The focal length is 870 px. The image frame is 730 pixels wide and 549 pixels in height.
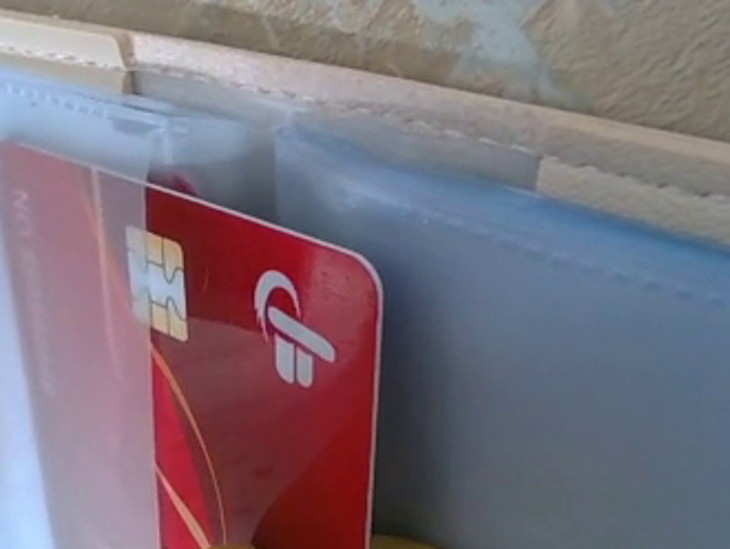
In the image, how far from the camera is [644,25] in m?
0.064

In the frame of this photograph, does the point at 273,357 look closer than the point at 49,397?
Yes

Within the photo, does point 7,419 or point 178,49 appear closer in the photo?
point 178,49

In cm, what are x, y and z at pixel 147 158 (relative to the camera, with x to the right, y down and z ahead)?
(-2.1, -1.1, 8.4)

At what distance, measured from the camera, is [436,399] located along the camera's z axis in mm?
80

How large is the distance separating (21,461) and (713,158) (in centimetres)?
9.9

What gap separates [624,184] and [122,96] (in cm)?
5.0

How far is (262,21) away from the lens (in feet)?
0.269

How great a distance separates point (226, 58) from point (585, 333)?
1.70 inches

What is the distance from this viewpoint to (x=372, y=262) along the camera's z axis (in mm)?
79

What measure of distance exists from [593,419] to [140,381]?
49mm

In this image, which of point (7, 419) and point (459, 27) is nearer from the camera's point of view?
point (459, 27)

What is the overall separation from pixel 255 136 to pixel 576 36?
31 mm

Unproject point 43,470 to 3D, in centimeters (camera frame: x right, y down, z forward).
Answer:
(-4.4, 2.7, 11.7)

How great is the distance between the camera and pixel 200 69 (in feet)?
0.286

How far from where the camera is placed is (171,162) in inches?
3.26

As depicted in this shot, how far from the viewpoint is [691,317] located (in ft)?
0.212

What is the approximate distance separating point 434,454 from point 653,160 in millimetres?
34

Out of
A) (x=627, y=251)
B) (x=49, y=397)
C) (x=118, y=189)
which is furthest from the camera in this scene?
(x=49, y=397)

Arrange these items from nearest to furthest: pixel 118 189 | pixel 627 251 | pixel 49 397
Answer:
pixel 627 251 → pixel 118 189 → pixel 49 397

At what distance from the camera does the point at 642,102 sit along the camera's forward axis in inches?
2.61

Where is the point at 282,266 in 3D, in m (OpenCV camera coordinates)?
(-0.007, -0.001, 0.076)

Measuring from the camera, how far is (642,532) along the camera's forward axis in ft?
0.238
